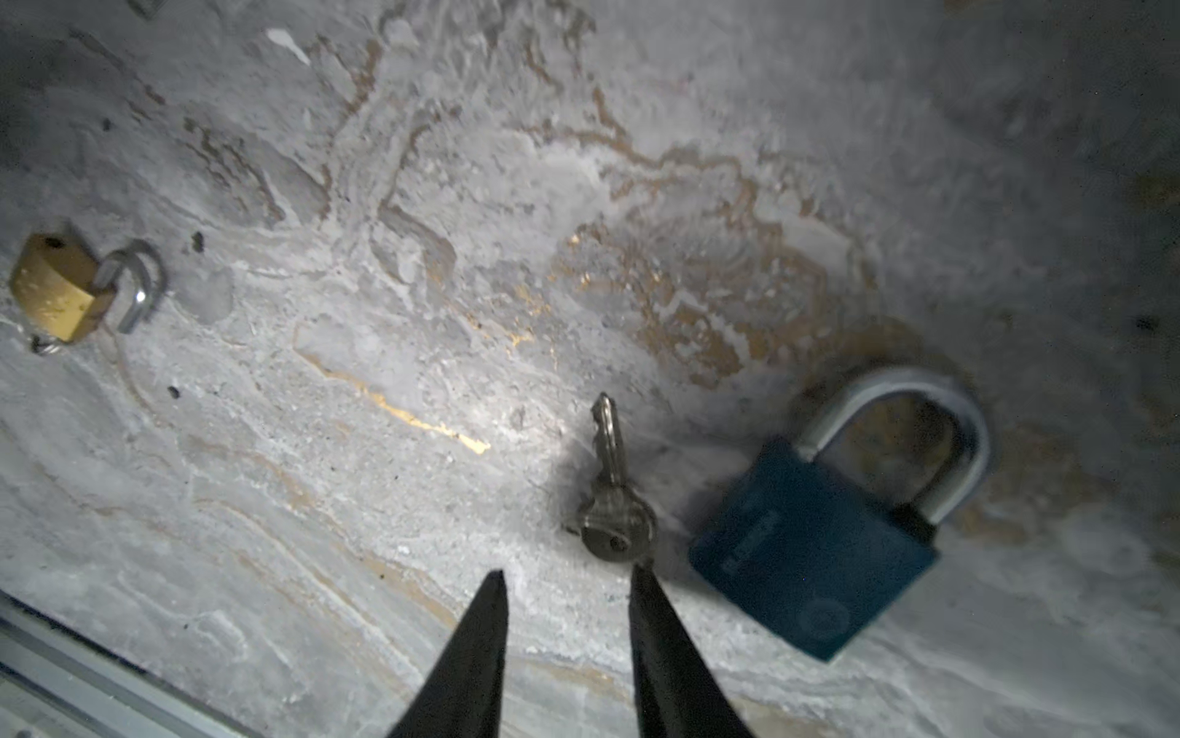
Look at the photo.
**Using pixel coordinates with the origin at the top-left corner, does the thin key at column 608, row 439 have a smaller x value than the padlock at column 805, row 551?**
yes

**Splitting the image with a vertical line between the padlock at column 805, row 551 and the thin key at column 608, row 439, is the padlock at column 805, row 551 in the left or right part?**
right

